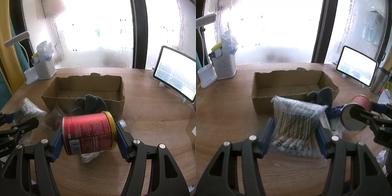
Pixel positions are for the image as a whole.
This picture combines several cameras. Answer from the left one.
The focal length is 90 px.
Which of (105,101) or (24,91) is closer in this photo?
(105,101)

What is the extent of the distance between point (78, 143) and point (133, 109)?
0.770 feet

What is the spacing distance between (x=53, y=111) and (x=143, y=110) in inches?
10.70

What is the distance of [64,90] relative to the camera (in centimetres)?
36.9

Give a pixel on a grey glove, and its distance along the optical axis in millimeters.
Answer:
[90, 104], 216 millimeters

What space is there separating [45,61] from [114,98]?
388mm

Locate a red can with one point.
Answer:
[87, 133]

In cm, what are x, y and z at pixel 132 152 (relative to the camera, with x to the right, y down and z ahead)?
(3.1, 4.7, 6.8)

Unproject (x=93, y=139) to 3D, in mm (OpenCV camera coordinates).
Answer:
(-5, 44, 93)

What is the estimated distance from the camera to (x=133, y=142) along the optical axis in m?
0.07

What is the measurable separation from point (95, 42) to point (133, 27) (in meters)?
0.24

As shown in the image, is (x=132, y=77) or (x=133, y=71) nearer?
(x=132, y=77)

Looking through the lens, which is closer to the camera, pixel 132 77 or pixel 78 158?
pixel 78 158

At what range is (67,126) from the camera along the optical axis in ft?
0.32

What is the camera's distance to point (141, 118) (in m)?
0.25

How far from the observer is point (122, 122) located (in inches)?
7.16

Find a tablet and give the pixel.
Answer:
(179, 72)

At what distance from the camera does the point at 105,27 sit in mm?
399

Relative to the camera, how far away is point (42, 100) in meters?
0.34

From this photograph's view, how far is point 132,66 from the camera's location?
1.781 feet
